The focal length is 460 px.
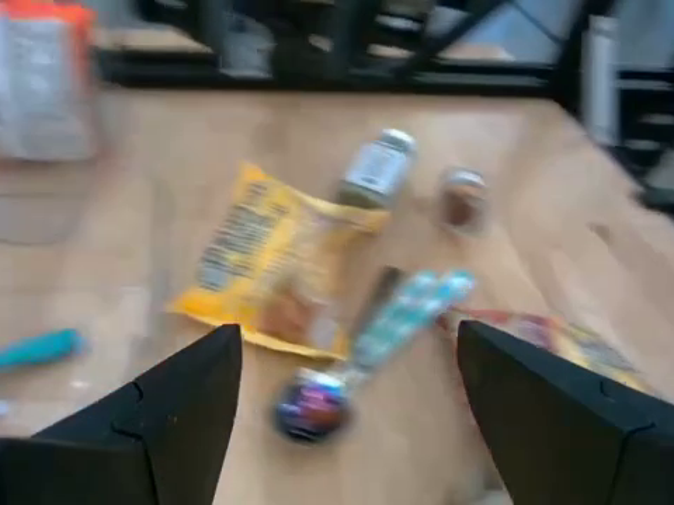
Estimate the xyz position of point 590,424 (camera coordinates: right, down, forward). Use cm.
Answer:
(3.5, 2.4, 6.5)

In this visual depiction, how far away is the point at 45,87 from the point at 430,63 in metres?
0.425

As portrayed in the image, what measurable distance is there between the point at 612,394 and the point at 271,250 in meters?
0.253

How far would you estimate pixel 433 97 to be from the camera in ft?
1.966

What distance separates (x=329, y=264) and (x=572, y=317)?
203mm

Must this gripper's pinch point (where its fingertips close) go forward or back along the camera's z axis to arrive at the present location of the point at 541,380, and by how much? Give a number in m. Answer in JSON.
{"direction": "back", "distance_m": 0.034}

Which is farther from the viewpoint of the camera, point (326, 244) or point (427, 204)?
point (427, 204)

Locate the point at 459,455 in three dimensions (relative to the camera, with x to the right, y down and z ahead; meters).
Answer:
(0.073, 0.122, 0.277)

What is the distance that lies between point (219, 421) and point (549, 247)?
399mm

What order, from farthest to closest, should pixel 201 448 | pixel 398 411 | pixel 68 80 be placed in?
pixel 68 80 → pixel 398 411 → pixel 201 448

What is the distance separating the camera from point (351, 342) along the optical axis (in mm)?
316

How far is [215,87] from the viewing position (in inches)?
21.26

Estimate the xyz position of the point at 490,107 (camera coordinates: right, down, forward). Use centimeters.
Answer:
(19.6, -18.7, 60.0)

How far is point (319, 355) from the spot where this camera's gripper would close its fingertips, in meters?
0.193

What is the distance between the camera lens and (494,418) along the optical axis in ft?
0.298

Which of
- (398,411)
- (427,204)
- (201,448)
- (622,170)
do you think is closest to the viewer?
(201,448)

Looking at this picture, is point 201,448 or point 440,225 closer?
point 201,448

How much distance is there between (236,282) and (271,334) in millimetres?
42

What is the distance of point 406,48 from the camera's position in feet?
0.975

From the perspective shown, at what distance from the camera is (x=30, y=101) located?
1.177 ft

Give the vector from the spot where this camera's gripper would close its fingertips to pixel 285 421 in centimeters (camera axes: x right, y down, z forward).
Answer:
(-3.1, 7.4, 14.1)

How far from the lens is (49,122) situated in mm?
375

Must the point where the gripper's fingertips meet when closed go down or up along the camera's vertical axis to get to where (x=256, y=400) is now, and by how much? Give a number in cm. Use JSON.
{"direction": "down", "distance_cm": 7.3}

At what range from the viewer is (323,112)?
1.765 ft

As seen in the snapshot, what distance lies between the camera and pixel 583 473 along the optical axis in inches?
2.63

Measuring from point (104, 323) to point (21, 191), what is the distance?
0.173 metres

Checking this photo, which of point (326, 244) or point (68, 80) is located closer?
point (326, 244)
